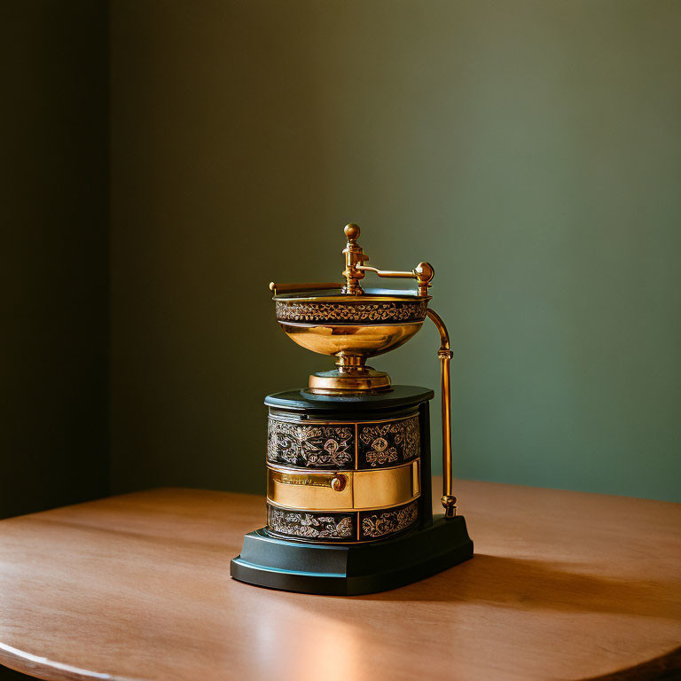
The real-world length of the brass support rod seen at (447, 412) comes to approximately 15.8 cm.
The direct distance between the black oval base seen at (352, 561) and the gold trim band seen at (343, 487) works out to 5.1 cm.
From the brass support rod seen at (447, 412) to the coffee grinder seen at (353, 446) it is 12.3 cm.
